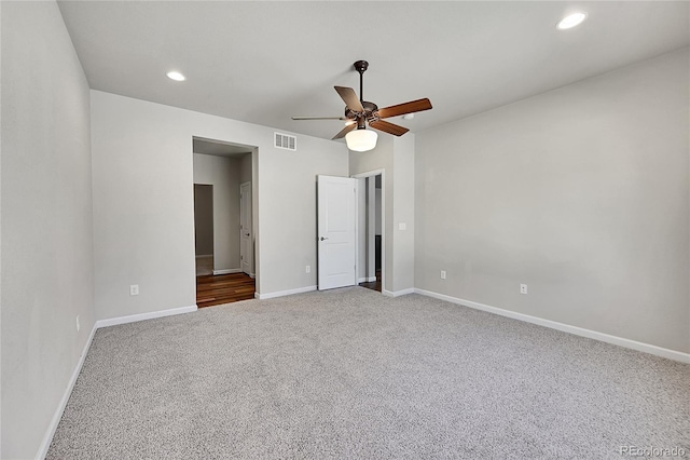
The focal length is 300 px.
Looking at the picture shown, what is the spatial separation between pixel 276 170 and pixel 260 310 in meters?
2.15

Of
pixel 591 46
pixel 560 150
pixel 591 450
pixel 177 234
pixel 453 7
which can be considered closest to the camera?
pixel 591 450

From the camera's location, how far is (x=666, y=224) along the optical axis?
261cm

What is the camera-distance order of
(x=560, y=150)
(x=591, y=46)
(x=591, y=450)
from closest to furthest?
1. (x=591, y=450)
2. (x=591, y=46)
3. (x=560, y=150)

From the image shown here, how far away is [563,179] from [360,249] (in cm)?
346

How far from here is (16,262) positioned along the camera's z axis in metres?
1.32

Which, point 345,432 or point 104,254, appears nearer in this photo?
point 345,432

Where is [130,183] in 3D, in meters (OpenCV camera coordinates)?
(-2.54, -0.56, 3.52)

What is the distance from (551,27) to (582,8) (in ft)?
0.70

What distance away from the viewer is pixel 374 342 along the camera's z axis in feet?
9.75

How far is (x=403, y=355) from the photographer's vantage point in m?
2.68

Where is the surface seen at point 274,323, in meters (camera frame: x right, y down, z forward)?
(-0.84, 1.11, 3.54)

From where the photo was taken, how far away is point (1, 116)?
3.98 feet

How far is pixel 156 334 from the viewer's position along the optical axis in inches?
125

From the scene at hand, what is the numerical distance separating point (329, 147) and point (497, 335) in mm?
3868

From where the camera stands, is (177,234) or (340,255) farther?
(340,255)

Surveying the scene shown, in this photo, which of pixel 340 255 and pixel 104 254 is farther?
pixel 340 255

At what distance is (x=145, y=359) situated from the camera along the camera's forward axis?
261 cm

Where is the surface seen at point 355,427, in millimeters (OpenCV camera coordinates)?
(61, 1165, 1754)

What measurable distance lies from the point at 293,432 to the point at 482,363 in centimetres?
168

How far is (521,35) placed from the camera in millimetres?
2307

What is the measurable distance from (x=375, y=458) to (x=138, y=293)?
3403mm

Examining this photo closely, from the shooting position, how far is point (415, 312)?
3.94 m
